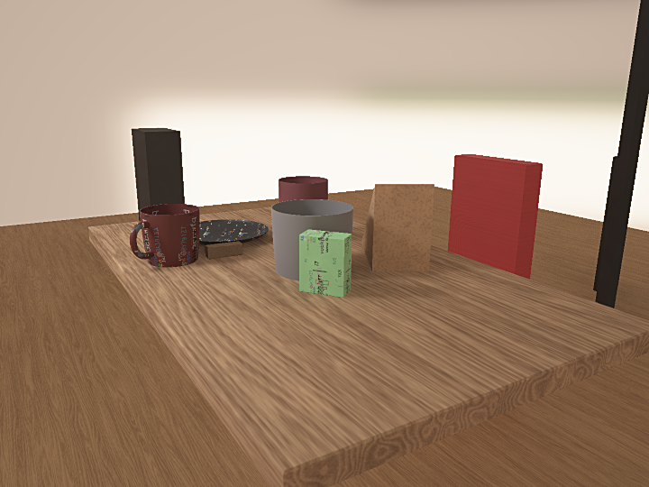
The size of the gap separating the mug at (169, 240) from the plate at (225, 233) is 0.8 inches.
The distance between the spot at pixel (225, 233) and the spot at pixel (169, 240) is 8.5 inches.
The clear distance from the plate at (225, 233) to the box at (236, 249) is 0.7 inches.
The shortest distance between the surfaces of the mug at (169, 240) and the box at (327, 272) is 7.9 inches.
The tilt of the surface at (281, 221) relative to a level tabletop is 88°.
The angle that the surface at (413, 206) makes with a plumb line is 0°.
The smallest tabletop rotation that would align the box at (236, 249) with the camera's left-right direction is 28°.
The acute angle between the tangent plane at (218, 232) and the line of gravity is 88°.
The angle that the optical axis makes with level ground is 15°.
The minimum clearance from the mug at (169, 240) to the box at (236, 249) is 0.4 inches.
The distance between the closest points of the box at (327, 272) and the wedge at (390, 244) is 3.5 inches.
